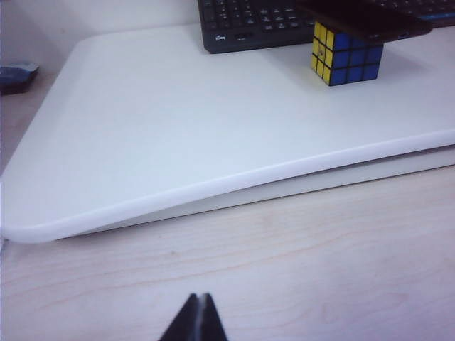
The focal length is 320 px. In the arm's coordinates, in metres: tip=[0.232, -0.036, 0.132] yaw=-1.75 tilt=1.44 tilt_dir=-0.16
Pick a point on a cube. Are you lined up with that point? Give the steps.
Cube: at (346, 58)
Going straight down, the gripper lands: below the picture
Gap right in the picture ≈ 0.120 m
Gap up in the picture ≈ 0.285 m
Picture right, in the arm's axes = (cos(yaw), sin(yaw)) = (cos(-1.75), sin(-1.75)) = (-0.178, -0.984)
Picture up, in the arm's axes = (-sin(yaw), cos(yaw)) = (0.984, -0.178)
Move = gap right * picture right + gap up * picture up = 0.120 * (-0.178, -0.984) + 0.285 * (0.984, -0.178) = (0.259, -0.169) m
New position = tip + move = (0.232, -0.036) + (0.259, -0.169) = (0.491, -0.205) m
Length of the move = sqrt(0.259^2 + (-0.169)^2) = 0.309 m
Lined up (within 0.02 m)? 0.309 >= 0.02, so no
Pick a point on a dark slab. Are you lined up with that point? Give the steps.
Dark slab: at (370, 21)
Going straight down, the gripper lands: below the picture
Gap right in the picture ≈ 0.131 m
Gap up in the picture ≈ 0.269 m
Picture right, in the arm's axes = (cos(yaw), sin(yaw)) = (cos(-1.75), sin(-1.75)) = (-0.178, -0.984)
Picture up, in the arm's axes = (-sin(yaw), cos(yaw)) = (0.984, -0.178)
Move = gap right * picture right + gap up * picture up = 0.131 * (-0.178, -0.984) + 0.269 * (0.984, -0.178) = (0.241, -0.177) m
New position = tip + move = (0.232, -0.036) + (0.241, -0.177) = (0.473, -0.213) m
Length of the move = sqrt(0.241^2 + (-0.177)^2) = 0.299 m
Lined up (within 0.02 m)? 0.299 >= 0.02, so no
